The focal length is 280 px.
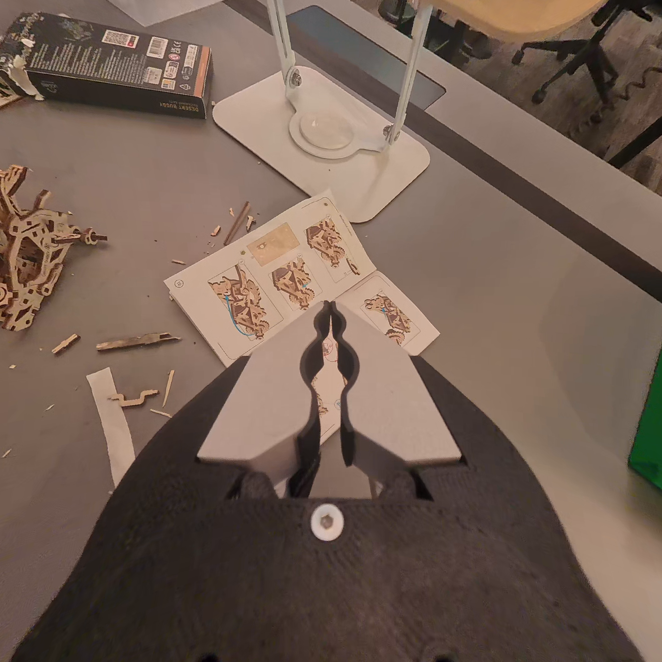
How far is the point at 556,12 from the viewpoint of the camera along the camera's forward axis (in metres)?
0.154

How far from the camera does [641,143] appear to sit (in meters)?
1.297

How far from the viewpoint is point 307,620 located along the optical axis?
3.9 centimetres

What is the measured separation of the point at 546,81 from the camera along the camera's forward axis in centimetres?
162.1

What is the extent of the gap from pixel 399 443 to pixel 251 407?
40mm

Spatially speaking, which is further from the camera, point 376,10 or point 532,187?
point 376,10

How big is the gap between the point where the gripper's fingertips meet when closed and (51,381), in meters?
0.212

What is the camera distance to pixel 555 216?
0.342 m

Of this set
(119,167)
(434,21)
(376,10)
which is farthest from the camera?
(376,10)

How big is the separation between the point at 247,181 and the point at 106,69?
175 millimetres

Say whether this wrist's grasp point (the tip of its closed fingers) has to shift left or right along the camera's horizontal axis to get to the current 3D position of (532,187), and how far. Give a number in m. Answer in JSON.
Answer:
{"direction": "right", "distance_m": 0.257}

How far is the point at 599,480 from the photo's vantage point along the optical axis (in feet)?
0.761

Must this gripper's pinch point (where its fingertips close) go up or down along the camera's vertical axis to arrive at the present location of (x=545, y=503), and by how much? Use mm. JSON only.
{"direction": "down", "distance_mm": 50}

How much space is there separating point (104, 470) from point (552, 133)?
64.6 cm

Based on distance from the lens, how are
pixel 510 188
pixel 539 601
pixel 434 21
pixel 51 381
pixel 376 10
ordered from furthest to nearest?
pixel 376 10 > pixel 434 21 > pixel 510 188 > pixel 51 381 > pixel 539 601

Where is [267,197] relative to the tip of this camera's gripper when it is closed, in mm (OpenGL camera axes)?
(-67, 124, -135)

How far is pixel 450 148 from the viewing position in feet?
1.177

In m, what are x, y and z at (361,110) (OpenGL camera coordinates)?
(0.038, 0.281, -0.353)

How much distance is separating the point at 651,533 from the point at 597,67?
2.585m

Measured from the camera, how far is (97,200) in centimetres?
25.7

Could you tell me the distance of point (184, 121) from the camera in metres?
0.307

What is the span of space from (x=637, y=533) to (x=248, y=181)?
46.5 cm

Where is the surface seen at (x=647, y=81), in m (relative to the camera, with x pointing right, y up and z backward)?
(2.292, 1.806, -2.010)

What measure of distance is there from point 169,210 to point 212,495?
286mm

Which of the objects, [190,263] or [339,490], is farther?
[190,263]

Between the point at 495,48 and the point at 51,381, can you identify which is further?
the point at 495,48

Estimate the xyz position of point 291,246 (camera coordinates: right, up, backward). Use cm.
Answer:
(-3.5, 7.5, -24.6)
